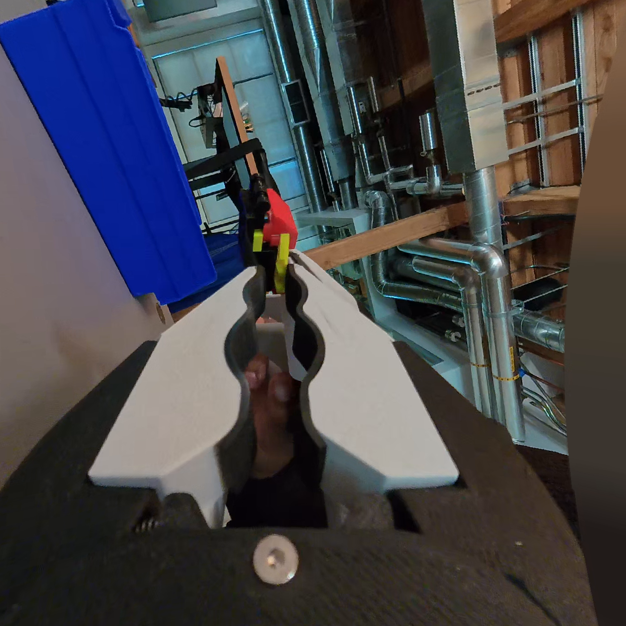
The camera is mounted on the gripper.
Checking: how far is the spot at (63, 4) from my camera right now? Use a full sentence.
=> The spot at (63, 4) sits 0.277 meters from the camera.
Is the spot at (446, 1) nearer to the point the photo was taken from than the spot at (38, 118)?
=> No
Please report the distance between the lens and the spot at (334, 248). Use a full sentence.
=> The range from the camera to the spot at (334, 248) is 3.042 meters.
